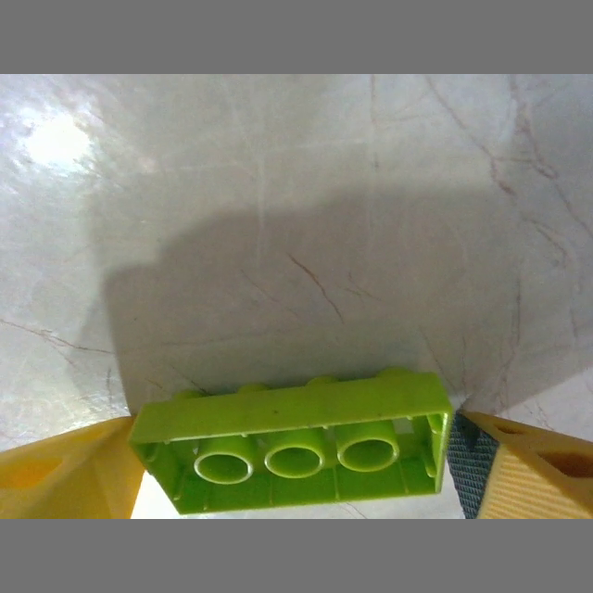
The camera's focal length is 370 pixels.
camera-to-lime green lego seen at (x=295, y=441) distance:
7.5 centimetres
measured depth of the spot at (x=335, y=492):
8.5 centimetres
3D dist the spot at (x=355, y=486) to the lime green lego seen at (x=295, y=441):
2.4 centimetres
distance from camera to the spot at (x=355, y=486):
8.6 centimetres
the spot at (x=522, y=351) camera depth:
7.8 centimetres
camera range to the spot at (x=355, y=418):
6.9 centimetres
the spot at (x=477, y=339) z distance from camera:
7.6 centimetres
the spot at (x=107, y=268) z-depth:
6.6 centimetres
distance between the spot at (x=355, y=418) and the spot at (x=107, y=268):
5.4 centimetres
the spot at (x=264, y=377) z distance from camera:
8.2 centimetres
